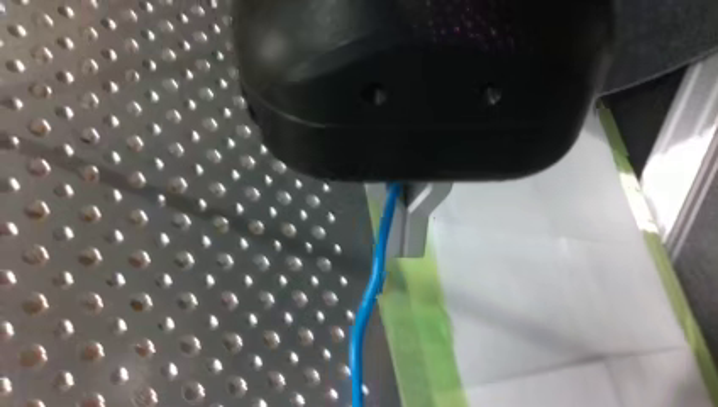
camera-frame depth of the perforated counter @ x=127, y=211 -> approximately 24.0 centimeters
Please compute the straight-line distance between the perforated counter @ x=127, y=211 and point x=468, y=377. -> approximately 22.4 centimeters
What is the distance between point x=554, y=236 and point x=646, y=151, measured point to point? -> approximately 27.4 centimeters
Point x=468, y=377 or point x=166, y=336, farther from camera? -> point x=468, y=377
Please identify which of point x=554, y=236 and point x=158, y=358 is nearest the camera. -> point x=158, y=358
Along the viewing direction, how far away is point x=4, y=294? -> approximately 19.8 centimeters
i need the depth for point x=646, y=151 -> approximately 64.9 centimeters
